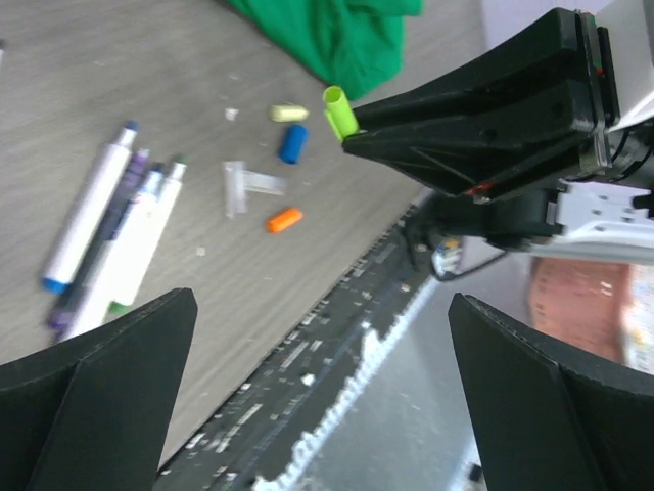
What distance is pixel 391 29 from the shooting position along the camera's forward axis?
0.439 metres

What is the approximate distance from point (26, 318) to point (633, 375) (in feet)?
0.901

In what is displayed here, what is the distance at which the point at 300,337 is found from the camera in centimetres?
41.1

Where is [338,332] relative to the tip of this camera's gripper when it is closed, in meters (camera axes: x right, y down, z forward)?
(0.015, 0.071, 0.302)

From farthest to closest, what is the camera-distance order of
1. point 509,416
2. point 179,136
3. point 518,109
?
point 179,136
point 518,109
point 509,416

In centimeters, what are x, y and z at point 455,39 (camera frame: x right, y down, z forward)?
(17.3, -27.8, 59.4)

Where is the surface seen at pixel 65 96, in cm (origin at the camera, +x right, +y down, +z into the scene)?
(-14.7, -8.4, 24.7)

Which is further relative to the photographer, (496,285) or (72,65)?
(496,285)

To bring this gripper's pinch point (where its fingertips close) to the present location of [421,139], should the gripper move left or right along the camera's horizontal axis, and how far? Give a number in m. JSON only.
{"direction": "right", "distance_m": 0.053}

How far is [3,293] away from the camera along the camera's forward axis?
9.14 inches

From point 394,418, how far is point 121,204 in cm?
42.4

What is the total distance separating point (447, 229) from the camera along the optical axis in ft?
1.893

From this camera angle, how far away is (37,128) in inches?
9.38

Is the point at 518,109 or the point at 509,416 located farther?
the point at 518,109

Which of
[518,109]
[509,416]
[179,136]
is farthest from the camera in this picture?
[179,136]

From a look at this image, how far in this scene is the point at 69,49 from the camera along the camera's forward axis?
24.7 centimetres

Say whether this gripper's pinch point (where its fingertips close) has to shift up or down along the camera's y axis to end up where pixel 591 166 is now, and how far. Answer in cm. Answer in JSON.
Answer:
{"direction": "up", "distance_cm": 5.5}

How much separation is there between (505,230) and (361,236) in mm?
168

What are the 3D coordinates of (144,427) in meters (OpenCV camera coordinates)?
(-0.045, 0.045, 0.108)

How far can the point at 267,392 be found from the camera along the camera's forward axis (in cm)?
38.2

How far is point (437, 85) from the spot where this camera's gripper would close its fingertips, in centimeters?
14.8

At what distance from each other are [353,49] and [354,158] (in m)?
0.103

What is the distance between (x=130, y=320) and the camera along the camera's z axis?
0.108 meters

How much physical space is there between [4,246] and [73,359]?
0.627 ft

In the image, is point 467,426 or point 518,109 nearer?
point 518,109

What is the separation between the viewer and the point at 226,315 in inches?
13.54

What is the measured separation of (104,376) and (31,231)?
0.194 metres
